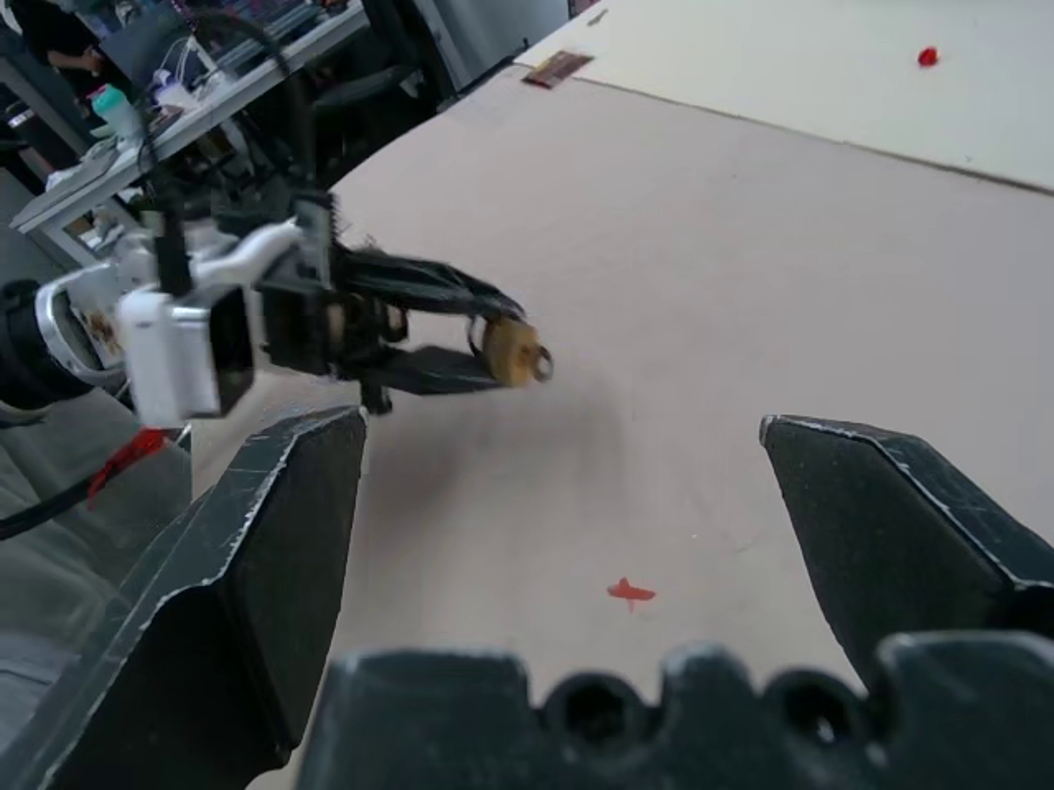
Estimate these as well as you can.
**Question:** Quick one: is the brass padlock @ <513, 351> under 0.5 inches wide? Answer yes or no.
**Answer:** no

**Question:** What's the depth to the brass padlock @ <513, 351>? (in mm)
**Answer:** roughly 256 millimetres

